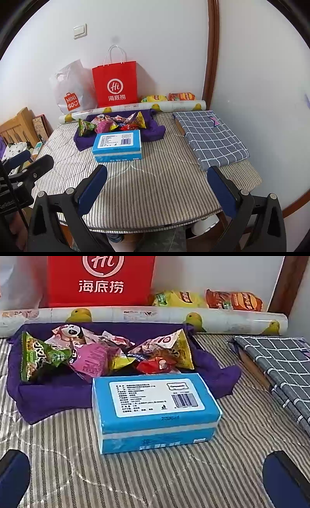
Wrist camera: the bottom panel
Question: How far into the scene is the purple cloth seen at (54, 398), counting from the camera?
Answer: 37.6 cm.

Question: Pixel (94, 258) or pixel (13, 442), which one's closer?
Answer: Pixel (13, 442).

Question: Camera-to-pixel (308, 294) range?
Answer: 75.7 cm.

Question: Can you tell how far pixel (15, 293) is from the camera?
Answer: 50.7 cm.

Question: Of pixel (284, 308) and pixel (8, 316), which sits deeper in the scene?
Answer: Pixel (284, 308).

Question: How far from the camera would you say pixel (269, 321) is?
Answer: 69.6 cm.

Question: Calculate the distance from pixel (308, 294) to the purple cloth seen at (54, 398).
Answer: 77.4 cm.

